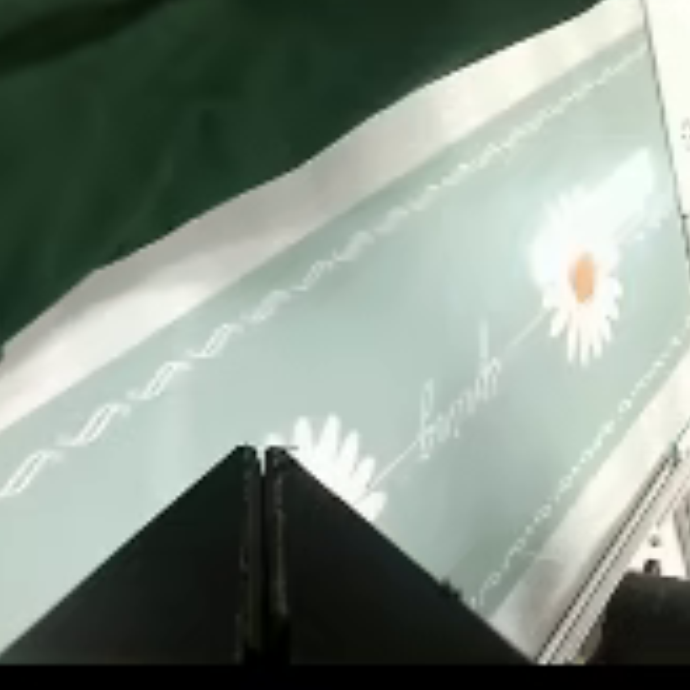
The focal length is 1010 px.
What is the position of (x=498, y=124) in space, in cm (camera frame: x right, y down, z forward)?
(9.3, -13.4, 61.9)

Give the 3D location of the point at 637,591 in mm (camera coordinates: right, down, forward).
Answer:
(198, 168, 706)

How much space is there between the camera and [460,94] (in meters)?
0.585

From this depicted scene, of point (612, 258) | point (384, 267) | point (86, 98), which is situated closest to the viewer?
point (86, 98)

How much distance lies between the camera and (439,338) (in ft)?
1.862

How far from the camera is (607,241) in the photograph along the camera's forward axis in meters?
0.741

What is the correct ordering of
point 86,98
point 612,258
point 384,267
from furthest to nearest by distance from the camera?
point 612,258 > point 384,267 > point 86,98

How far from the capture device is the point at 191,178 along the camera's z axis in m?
0.405

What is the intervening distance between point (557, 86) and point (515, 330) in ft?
0.567

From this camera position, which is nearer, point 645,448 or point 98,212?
point 98,212

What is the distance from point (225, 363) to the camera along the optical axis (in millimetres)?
437

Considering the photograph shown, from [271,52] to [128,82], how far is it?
2.37 inches

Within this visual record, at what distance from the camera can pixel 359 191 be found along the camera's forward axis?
51.1cm

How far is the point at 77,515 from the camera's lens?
14.72 inches

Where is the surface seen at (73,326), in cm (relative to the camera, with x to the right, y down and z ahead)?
(-10.2, -0.7, 37.5)

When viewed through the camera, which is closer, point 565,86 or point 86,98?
point 86,98

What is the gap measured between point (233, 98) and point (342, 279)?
0.126 metres

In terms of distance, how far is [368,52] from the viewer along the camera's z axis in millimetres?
396

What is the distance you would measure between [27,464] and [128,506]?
0.166 feet

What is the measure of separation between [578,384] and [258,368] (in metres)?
0.317

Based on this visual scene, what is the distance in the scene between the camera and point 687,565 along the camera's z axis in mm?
838

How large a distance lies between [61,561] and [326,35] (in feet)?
0.738

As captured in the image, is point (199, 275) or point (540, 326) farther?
point (540, 326)
